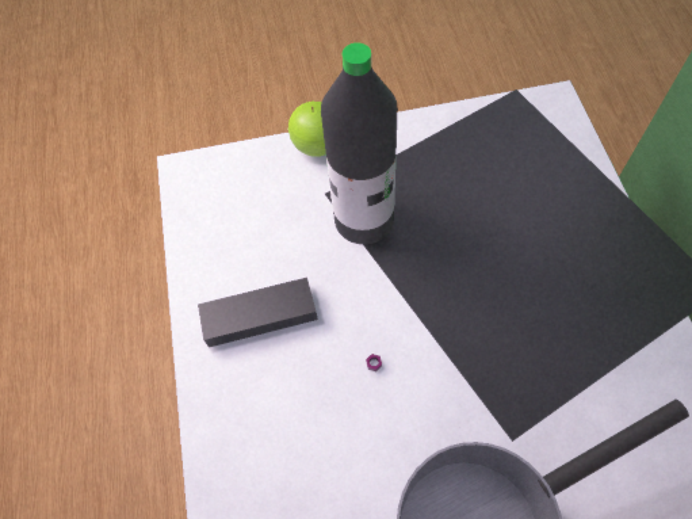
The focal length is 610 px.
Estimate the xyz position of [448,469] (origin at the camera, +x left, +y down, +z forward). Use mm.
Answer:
(-124, 253, 719)

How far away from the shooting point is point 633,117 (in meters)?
1.98

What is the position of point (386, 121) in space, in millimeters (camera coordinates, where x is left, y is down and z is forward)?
(-45, -153, 679)

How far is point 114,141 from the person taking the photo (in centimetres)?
203.4

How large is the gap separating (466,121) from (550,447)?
52.2 cm

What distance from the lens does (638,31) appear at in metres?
2.17

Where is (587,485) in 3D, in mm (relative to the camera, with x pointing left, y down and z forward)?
(-287, 269, 705)

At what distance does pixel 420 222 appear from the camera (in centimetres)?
89.4

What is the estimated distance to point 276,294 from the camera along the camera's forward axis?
0.82 m

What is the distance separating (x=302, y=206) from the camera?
0.92 m

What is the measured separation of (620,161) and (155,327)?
1495 millimetres

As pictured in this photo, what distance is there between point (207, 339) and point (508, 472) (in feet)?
1.34

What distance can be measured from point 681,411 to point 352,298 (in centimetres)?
42.1

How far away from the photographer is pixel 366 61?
0.62m

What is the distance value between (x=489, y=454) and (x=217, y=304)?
0.40 m

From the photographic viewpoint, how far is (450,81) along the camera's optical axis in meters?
2.09

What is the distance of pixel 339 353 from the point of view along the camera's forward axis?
802 mm
